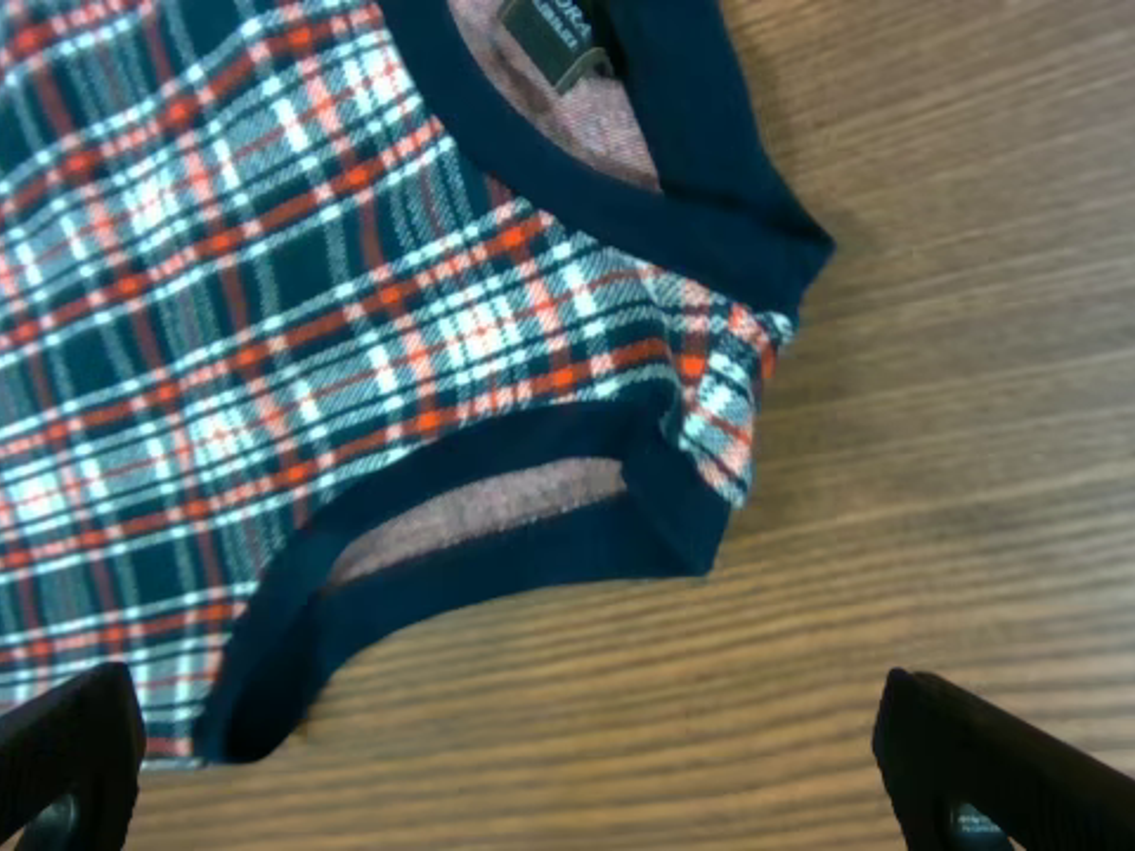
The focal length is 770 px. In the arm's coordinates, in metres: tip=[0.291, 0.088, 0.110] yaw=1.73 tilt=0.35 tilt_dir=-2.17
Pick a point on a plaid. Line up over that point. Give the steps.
Plaid: at (169, 282)
Spot straight below the gripper: (629, 496)
Gap right in the image ~ -0.148 m
Gap up in the image ~ 0.050 m
Image right, in the arm's axes = (cos(yaw), sin(yaw)) = (cos(1.73), sin(1.73)) = (-0.159, 0.987)
Image up, in the arm's axes = (-sin(yaw), cos(yaw)) = (-0.987, -0.159)
Move = gap right * image right + gap up * image up = -0.148 * (-0.159, 0.987) + 0.050 * (-0.987, -0.159) = (-0.026, -0.154) m
Target = tip + move = (0.291, 0.088) + (-0.026, -0.154) = (0.265, -0.066) m
Distance to move = sqrt((-0.026)**2 + (-0.154)**2) = 0.156 m
Lined up before the move (within 0.02 m)? 0.156 >= 0.02, so no
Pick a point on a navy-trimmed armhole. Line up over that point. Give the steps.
Navy-trimmed armhole: at (611, 547)
Spot straight below the gripper: (629, 496)
Gap right in the image ~ -0.007 m
Gap up in the image ~ -0.021 m
Image right, in the arm's axes = (cos(yaw), sin(yaw)) = (cos(1.73), sin(1.73)) = (-0.159, 0.987)
Image up, in the arm's axes = (-sin(yaw), cos(yaw)) = (-0.987, -0.159)
Move = gap right * image right + gap up * image up = -0.007 * (-0.159, 0.987) + (-0.021) * (-0.987, -0.159) = (0.022, -0.004) m
Target = tip + move = (0.291, 0.088) + (0.022, -0.004) = (0.313, 0.084) m
Distance to move = sqrt(0.022**2 + (-0.004)**2) = 0.022 m
Lined up before the move (within 0.02 m)? 0.022 >= 0.02, so no
